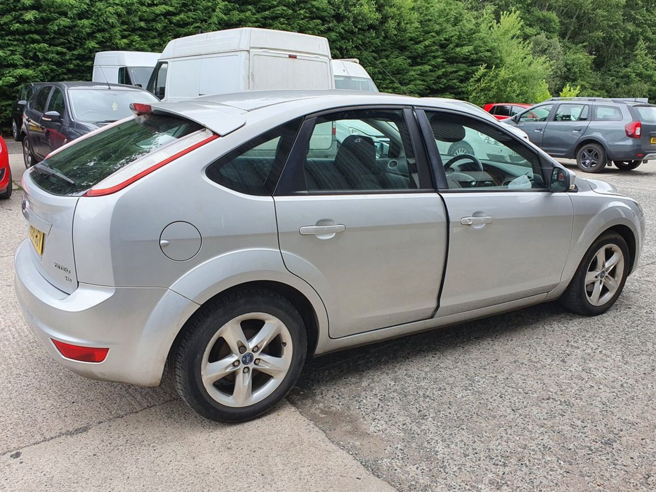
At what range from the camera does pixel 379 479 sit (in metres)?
2.42

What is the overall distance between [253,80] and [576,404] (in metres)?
7.02

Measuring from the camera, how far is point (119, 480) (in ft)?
7.67

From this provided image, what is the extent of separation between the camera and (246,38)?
29.0ft

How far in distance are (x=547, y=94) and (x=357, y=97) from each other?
27.4 metres

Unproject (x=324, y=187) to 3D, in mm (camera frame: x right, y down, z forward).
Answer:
(-18, -284, 2908)

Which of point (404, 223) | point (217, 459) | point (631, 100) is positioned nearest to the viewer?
point (217, 459)

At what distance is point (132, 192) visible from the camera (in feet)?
7.95

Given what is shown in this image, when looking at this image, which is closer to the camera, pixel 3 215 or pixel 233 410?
pixel 233 410

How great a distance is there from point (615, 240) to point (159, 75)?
30.4ft

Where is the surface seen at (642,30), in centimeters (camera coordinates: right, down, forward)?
(2635, -1811, 4957)

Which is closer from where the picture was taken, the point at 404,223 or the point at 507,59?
the point at 404,223

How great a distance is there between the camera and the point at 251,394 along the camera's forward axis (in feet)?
9.23

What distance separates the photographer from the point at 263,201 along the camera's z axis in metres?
2.70

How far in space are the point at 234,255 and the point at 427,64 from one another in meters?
22.0

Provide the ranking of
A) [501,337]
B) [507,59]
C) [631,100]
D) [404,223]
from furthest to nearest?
1. [507,59]
2. [631,100]
3. [501,337]
4. [404,223]

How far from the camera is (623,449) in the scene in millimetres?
2700

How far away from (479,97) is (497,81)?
0.93 m

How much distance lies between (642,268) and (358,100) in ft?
12.8

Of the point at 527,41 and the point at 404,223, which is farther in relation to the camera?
the point at 527,41

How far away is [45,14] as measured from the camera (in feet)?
49.9

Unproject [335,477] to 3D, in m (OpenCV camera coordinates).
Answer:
(0.03, 0.94, 2.42)

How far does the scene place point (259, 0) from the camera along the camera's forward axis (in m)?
18.5
